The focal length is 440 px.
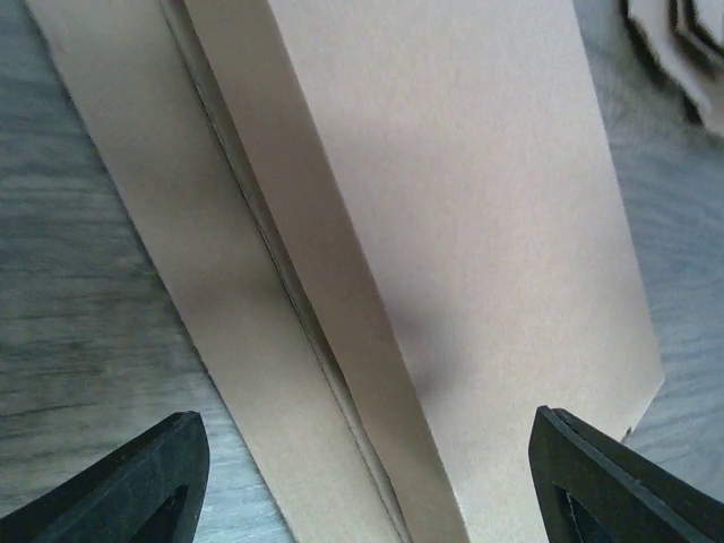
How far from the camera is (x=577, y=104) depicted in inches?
6.24

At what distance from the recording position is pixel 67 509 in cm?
5.6

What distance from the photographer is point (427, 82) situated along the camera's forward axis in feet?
0.378

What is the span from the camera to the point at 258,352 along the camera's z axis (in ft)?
0.429

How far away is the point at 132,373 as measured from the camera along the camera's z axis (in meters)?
0.113

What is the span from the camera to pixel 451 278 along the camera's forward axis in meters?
0.118

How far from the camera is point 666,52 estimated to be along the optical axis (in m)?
0.244

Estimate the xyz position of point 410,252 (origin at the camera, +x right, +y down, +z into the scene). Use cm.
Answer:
(1.1, -0.6, 11.0)

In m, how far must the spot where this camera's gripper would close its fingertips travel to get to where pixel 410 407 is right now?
0.023

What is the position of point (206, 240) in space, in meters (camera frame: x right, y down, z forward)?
(-0.045, -0.010, 0.123)

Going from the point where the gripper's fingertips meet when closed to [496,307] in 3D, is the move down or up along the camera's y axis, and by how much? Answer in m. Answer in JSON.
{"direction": "up", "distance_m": 0.026}

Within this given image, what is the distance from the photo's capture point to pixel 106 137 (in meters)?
0.111

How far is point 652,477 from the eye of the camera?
2.43 inches

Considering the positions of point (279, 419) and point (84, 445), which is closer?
point (84, 445)

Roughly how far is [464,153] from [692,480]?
0.922 ft

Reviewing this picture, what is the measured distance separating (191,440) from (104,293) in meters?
0.049

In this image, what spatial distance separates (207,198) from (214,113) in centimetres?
2.4

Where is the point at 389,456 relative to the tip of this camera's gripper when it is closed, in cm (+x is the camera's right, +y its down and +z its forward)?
(0.6, 2.1, 4.0)

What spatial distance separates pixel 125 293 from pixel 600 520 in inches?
4.44

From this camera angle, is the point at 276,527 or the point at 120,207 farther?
the point at 276,527

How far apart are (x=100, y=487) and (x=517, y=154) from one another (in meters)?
0.131

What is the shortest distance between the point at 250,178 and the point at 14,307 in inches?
2.58

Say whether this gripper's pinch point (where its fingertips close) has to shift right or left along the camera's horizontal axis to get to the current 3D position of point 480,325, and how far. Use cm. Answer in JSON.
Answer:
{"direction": "right", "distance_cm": 3.1}

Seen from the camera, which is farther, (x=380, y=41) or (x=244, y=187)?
(x=244, y=187)

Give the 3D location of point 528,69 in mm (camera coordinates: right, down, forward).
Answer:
(52, -66, 142)
